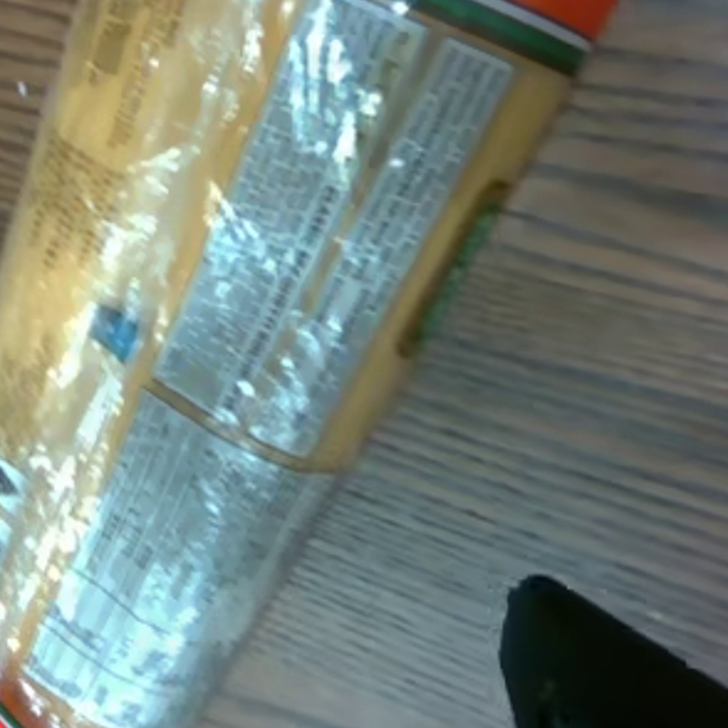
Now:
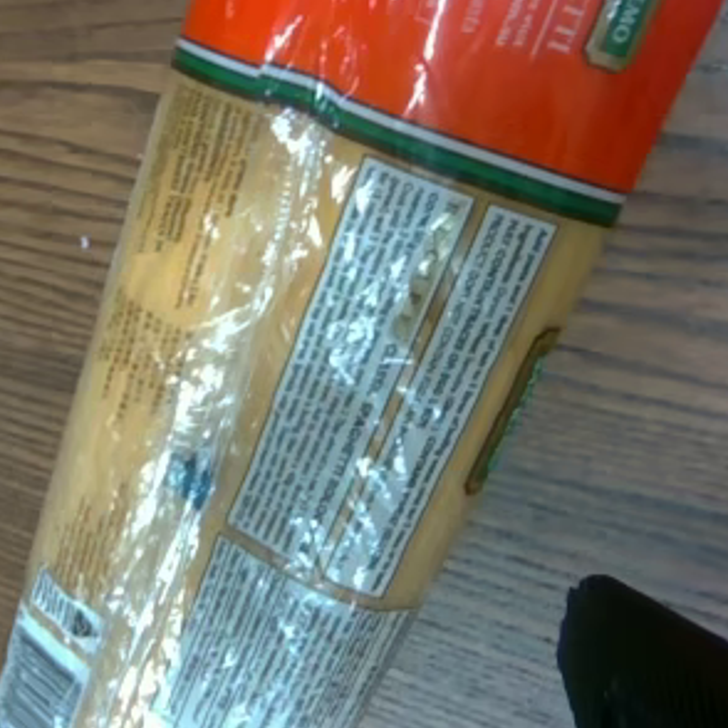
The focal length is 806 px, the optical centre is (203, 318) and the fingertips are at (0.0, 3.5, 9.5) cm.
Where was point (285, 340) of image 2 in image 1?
[221, 182]
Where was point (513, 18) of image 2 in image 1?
out of view
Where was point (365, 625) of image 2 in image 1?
[286, 485]
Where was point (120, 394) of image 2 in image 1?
[48, 241]
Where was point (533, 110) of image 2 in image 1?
out of view
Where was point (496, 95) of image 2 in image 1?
out of view
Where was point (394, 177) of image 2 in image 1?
[346, 1]
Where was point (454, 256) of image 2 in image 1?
[403, 93]
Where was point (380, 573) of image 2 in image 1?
[305, 432]
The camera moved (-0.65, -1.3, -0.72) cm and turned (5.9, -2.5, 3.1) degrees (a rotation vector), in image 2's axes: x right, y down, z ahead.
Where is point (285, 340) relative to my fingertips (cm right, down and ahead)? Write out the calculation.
Match in image 1: (221, 182)
Lens distortion: small
Without the rotation = (221, 182) rotated by (-5.9, 2.5, -3.1) degrees = (251, 264)
Disparity in y = 264 - 340 = -76 px
Pixels from centre = 264 - 318 = -54 px
Depth = (focal length * move down - pixels from centre * move ahead) / disparity = (806 * (-1.3) - (-54) * (-0.72)) / (-76) = (-1047.8 - 38.88) / (-76) = -1086.68 / (-76) = 14.3 cm
Right of the camera = (x - centre x) * depth / focal length = (285 - 203) * 14.3 / 806 = 1.5 cm
Down from the camera = (y - centre y) * depth / focal length = (340 - 318) * 14.3 / 806 = 0.4 cm
Offset = (right, down, depth) - fingertips = (1.5, 0.4, 14.3) - (0.0, 3.5, 9.5) = (1.5, -3.1, 4.8) cm
Would closing now pinch that exact spot? no
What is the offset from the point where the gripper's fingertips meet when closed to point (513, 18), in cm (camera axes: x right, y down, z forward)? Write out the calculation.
Match in image 1: out of view, so can't triangulate
Depth: about 11.7 cm
Right of the camera = (x - centre x) * depth / focal length = (513 - 203) * 11.7 / 806 = 4.5 cm
Down from the camera = (y - centre y) * depth / focal length = (18 - 318) * 11.7 / 806 = -4.4 cm
Offset = (right, down, depth) - fingertips = (4.5, -4.4, 11.7) - (0.0, 3.5, 9.5) = (4.5, -7.9, 2.2) cm
Would closing now pinch that exact spot? no
